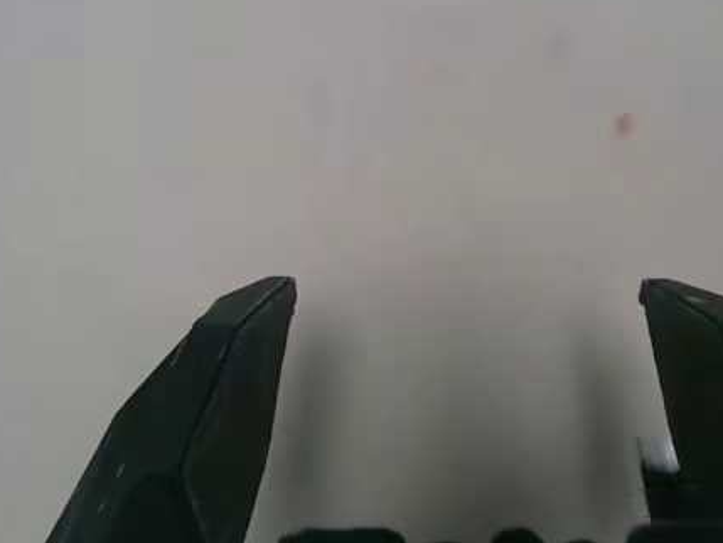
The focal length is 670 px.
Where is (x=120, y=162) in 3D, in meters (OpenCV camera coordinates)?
(-0.057, -0.026, 0.161)

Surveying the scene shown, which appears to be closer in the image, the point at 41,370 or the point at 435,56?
the point at 41,370

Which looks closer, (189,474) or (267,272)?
(189,474)

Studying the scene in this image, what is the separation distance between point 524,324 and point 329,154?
68 millimetres

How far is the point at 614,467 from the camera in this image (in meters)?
0.18

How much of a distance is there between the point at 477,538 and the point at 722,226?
11.5 cm

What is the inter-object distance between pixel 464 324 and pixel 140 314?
0.08m

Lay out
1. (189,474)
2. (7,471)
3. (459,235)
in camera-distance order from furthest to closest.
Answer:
(459,235)
(7,471)
(189,474)

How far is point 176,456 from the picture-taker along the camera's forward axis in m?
0.08

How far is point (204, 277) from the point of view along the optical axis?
161mm

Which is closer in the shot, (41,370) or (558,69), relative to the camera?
(41,370)

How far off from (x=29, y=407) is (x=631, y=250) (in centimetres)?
15.7

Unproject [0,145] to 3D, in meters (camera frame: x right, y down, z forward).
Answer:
(-0.082, -0.029, 0.156)

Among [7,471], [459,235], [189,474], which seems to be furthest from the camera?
[459,235]

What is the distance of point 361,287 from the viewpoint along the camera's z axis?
0.553ft

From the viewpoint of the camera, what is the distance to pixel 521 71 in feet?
0.61

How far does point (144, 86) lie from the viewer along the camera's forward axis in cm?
16.4

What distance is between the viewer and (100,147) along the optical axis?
160 millimetres

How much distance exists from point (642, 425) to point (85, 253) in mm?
149

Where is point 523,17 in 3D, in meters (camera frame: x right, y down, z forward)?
(0.047, -0.074, 0.189)

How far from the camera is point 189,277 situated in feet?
0.53

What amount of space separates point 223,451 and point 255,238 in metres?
0.08

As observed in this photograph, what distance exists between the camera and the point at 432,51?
0.595 ft
